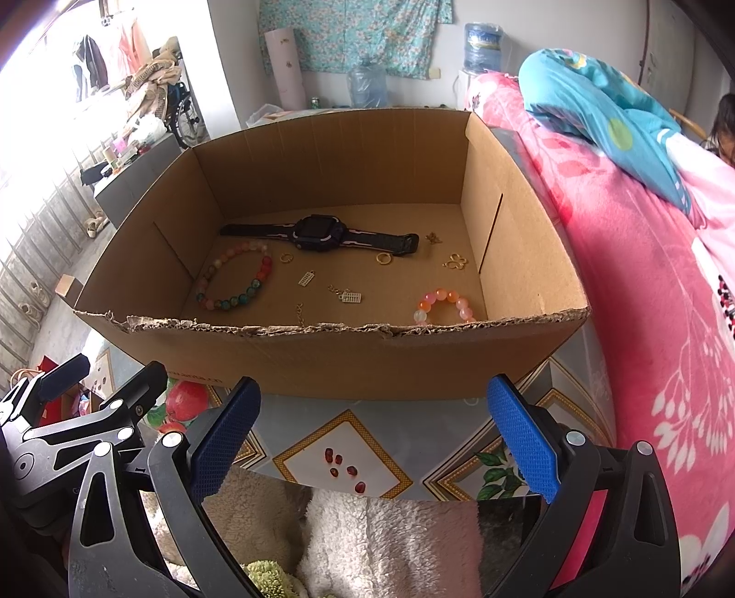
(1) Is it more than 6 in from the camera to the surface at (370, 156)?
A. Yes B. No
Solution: A. Yes
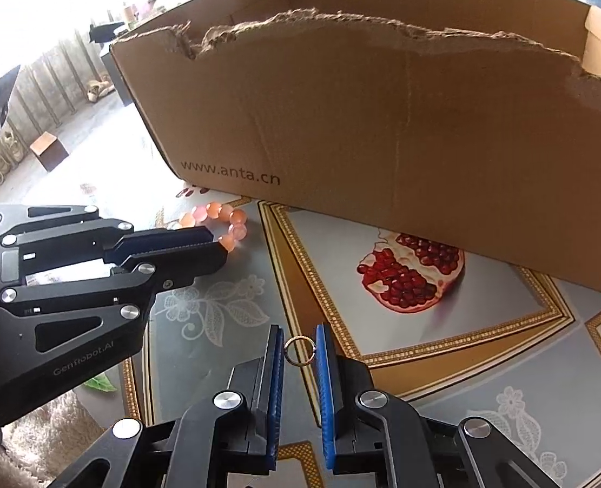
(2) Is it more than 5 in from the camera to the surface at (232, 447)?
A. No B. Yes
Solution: A. No
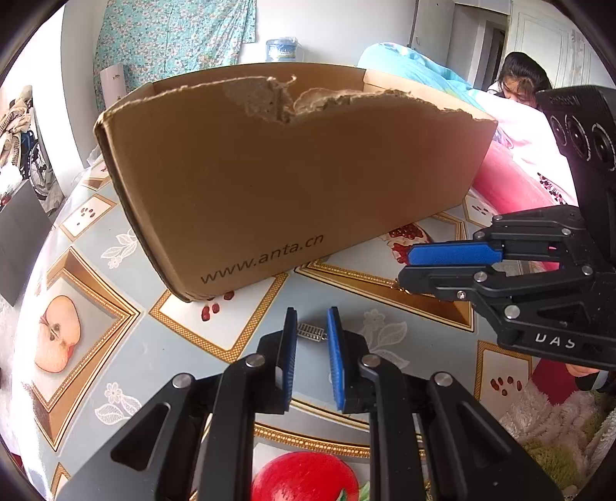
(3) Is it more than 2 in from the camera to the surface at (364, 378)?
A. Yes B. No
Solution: A. Yes
